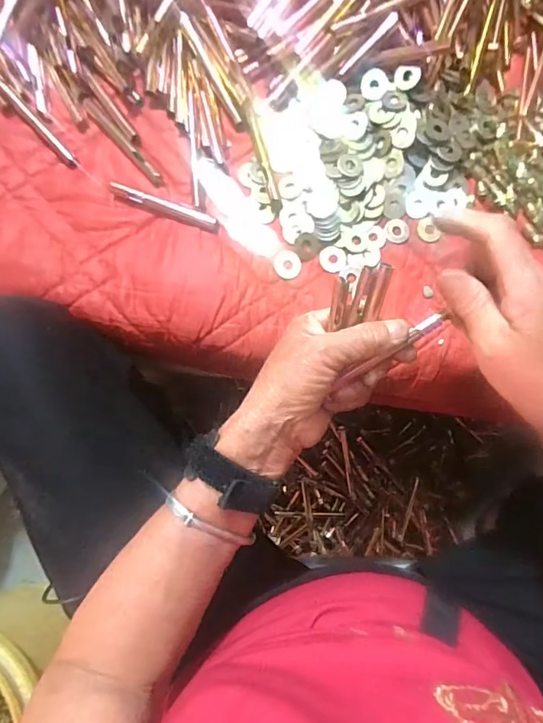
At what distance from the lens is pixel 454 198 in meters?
0.421

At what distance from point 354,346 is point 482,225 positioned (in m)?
0.101

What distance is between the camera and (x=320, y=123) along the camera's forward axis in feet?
1.452

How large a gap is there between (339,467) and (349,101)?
42.6 centimetres

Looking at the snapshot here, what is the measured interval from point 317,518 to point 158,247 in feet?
1.388

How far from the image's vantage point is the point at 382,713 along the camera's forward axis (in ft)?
0.706

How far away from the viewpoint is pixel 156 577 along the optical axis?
29.0cm

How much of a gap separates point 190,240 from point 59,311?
11.9 cm

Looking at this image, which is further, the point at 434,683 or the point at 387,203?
the point at 387,203

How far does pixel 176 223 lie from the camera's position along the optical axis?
436 millimetres

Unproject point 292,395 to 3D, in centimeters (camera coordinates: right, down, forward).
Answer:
(1.5, 2.4, 29.6)

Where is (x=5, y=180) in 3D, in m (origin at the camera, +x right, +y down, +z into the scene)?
(-0.214, -0.142, 0.454)

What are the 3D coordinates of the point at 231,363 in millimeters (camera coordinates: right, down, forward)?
(-32, 6, 425)

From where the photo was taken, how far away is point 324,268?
1.374ft

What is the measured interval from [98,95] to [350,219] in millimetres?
236

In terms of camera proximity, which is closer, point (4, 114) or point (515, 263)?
point (515, 263)

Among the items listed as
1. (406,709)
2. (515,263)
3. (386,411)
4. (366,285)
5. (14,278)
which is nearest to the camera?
(406,709)

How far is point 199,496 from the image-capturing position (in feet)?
0.983

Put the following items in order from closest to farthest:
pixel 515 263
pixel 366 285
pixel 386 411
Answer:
1. pixel 515 263
2. pixel 366 285
3. pixel 386 411

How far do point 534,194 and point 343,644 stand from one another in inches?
15.93

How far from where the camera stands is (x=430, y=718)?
211 mm

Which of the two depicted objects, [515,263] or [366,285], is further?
[366,285]

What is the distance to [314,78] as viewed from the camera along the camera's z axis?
0.449 metres
